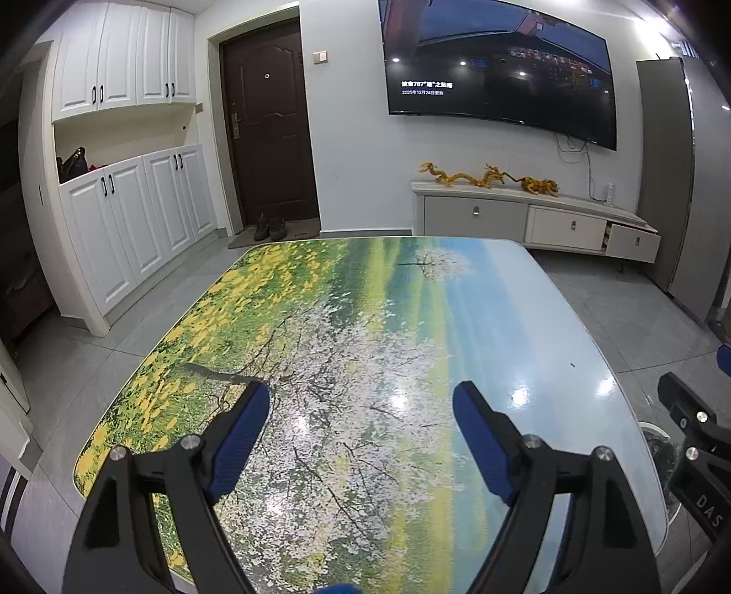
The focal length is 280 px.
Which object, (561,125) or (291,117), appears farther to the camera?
(291,117)

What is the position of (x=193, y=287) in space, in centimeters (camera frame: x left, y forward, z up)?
(105.9, 154.4, 12.7)

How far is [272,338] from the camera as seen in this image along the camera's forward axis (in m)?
0.319

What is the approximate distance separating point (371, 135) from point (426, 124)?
1.060 ft

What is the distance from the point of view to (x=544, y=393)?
213 mm

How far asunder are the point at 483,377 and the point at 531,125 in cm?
166.4

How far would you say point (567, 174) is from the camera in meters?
1.288

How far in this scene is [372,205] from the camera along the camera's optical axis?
165.9 cm

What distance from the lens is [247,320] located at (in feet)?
1.159

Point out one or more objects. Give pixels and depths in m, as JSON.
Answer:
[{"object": "dark door", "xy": [270, 137], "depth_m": 1.992}, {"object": "table", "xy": [526, 329], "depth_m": 0.291}]

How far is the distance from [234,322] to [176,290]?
1.583m

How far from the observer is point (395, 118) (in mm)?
1325

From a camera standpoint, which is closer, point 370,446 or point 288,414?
point 370,446

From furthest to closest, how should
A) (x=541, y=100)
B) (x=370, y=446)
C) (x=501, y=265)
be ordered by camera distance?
1. (x=541, y=100)
2. (x=501, y=265)
3. (x=370, y=446)

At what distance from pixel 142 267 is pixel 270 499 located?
1.962m

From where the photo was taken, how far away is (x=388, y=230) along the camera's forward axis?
1.728m

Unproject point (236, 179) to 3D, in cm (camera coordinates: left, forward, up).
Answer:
(116.2, 222.3, 119.1)

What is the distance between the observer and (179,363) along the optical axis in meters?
0.288
